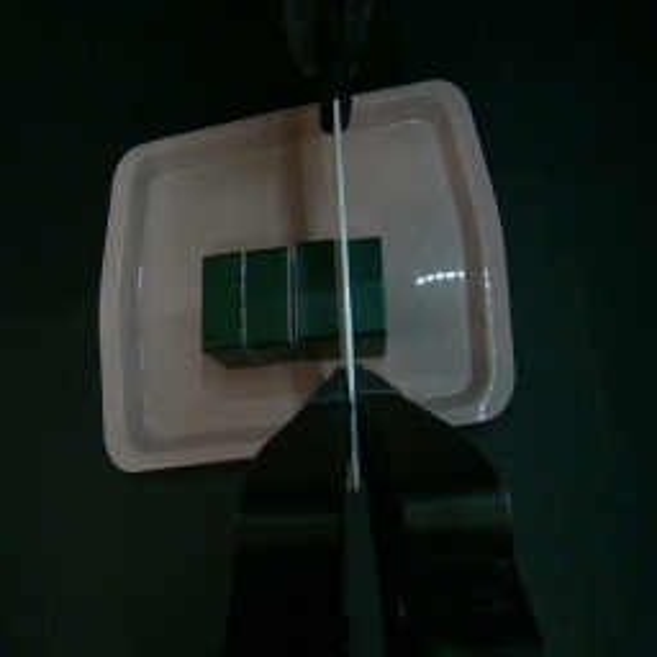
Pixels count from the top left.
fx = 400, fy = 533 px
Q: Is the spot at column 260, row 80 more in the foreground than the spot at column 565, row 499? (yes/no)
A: No.
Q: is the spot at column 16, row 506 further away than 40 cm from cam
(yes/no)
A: No.
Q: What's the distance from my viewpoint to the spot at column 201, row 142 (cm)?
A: 26.3
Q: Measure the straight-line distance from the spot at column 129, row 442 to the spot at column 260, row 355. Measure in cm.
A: 8.5
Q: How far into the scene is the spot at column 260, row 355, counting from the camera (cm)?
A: 20.9
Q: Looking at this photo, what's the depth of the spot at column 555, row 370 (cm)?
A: 20.9
